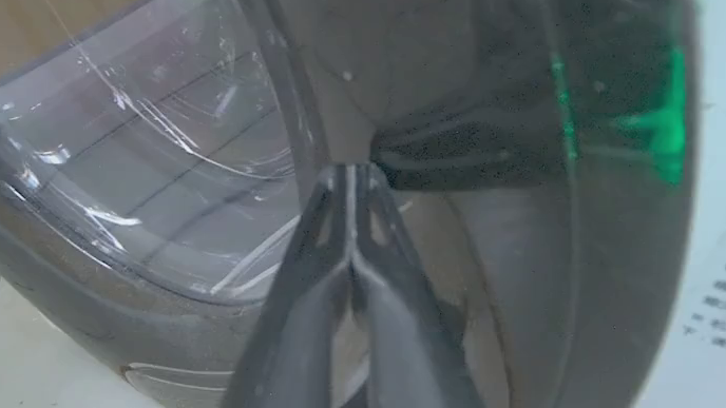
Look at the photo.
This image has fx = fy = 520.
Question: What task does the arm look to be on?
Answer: Unclear, maybe operating or handling a grey plastic item

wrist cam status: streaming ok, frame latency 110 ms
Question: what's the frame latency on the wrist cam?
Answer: The wrist cam frame latency is 110 ms.

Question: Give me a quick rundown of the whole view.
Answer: A dark grey gripper reaches up from the bottom edge in front of a curved, glossy grey plastic object. The object has a clear, scratched-looking section on the left and a bright green glow on the right. There's a pale surface with some blurry dark printed marks at the right edge and a brownish area in the top left corner.

Question: I'd like to know the distance between point [48, 196] and the spot at [92, 282]. Use centimetres. Number only.
Answer: 6.7

Question: Can you tell how far point [87, 148] is from the camera in centimetres? Number only.
Answer: 33.9

Question: Estimate depth: point [104, 312]. Use centimetres. Number only.
Answer: 32.1

Question: Camera-to-spot at [92, 282] range in centimetres? Number only.
Answer: 32.2

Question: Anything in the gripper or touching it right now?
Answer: The fingers look closed with nothing clearly held, and I can't tell whether the tips are touching the grey surface in front of them.

